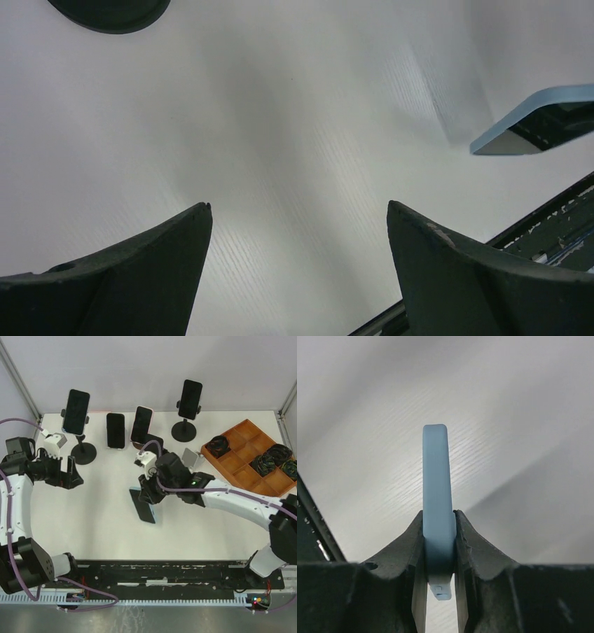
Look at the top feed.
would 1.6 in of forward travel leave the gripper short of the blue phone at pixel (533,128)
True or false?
true

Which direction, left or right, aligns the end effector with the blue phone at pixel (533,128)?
right

